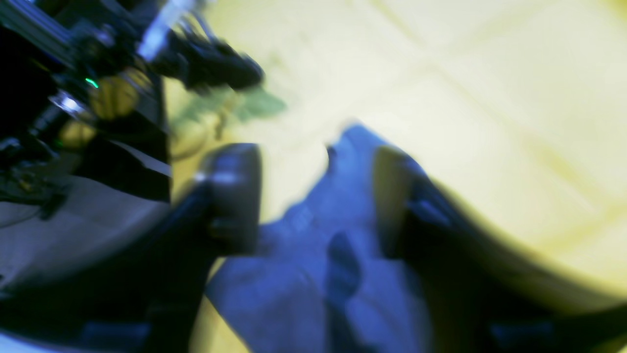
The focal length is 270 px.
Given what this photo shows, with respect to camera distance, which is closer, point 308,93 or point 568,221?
point 568,221

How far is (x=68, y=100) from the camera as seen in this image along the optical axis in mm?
338

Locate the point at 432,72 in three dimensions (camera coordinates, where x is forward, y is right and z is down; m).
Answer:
(0.296, 0.131, -0.115)

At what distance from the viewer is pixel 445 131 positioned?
10.44 inches

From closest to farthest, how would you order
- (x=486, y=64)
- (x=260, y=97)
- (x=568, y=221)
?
(x=568, y=221)
(x=486, y=64)
(x=260, y=97)

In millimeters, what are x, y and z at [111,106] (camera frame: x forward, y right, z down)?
(360, -274, -95)

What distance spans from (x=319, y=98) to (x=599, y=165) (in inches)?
10.78

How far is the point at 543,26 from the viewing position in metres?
0.266

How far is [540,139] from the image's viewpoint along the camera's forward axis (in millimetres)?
230

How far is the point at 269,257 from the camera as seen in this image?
28.4 cm

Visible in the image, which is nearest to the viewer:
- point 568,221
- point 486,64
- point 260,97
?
point 568,221

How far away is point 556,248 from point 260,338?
0.259 m

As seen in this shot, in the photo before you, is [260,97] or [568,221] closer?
[568,221]

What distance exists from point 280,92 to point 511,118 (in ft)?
0.891

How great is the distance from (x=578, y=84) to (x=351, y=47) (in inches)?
9.51

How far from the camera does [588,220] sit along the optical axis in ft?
0.644

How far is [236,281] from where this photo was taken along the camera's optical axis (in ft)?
0.943

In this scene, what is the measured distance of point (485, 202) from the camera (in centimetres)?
22.8

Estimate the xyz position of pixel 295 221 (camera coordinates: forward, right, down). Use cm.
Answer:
(29.0, -2.0, 4.8)

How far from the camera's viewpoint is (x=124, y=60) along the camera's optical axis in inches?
13.56

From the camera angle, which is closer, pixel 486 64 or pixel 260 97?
pixel 486 64

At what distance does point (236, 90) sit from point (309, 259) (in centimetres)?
21.1

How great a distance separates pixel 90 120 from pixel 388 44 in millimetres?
406
